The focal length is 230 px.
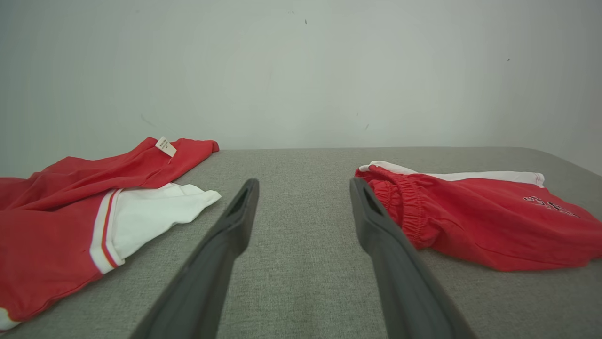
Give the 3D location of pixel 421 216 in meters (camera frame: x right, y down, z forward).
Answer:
(0.114, 0.049, 0.212)

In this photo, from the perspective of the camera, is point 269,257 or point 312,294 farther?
point 269,257

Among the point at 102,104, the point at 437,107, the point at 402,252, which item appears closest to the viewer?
the point at 402,252

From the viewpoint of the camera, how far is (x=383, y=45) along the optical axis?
55.1 cm

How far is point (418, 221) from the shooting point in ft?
0.688

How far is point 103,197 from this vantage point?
0.259m

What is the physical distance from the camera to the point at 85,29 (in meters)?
0.481

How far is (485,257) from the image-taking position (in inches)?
7.95

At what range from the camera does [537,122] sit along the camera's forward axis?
2.245 feet

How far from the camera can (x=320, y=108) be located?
60.1cm

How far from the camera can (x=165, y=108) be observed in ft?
1.855

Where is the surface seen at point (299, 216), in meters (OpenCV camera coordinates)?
(0.001, 0.061, 0.262)

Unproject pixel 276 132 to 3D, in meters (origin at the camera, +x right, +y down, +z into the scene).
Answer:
(-0.060, -0.084, 0.616)

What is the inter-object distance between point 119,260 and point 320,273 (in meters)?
0.172

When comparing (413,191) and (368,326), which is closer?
(368,326)

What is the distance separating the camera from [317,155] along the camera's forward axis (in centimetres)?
42.7

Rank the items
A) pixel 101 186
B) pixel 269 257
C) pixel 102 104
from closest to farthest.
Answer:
pixel 269 257 < pixel 101 186 < pixel 102 104

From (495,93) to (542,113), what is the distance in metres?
0.206

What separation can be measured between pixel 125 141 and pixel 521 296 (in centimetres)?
77.9

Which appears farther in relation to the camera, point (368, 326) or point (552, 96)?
point (552, 96)

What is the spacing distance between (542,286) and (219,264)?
0.931ft

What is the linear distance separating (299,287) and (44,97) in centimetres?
75.6

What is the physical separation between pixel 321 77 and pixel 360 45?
0.388 ft
